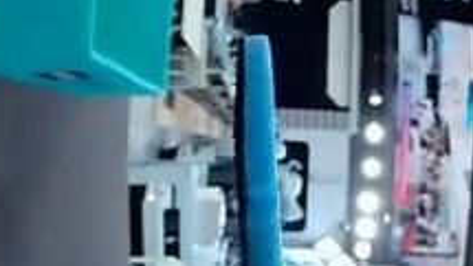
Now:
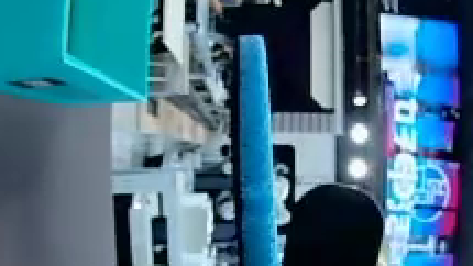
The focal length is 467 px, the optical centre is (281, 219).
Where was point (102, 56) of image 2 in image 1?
[126, 52]
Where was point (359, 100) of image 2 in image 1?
[375, 99]
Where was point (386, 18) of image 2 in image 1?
[404, 19]
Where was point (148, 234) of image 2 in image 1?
[160, 225]
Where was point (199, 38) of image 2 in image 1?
[217, 33]
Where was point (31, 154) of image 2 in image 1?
[53, 144]
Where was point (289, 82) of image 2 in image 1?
[306, 79]
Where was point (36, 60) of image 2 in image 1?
[63, 54]
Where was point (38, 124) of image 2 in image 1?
[60, 114]
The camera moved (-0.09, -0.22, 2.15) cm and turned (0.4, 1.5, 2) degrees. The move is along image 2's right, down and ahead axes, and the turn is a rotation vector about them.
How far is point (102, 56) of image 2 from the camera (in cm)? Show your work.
In image 1: (126, 52)
Lens distortion: too large to triangulate
Depth: about 65.8 cm
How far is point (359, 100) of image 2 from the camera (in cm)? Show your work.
In image 1: (375, 99)
Lens distortion: too large to triangulate
Depth: about 643.9 cm
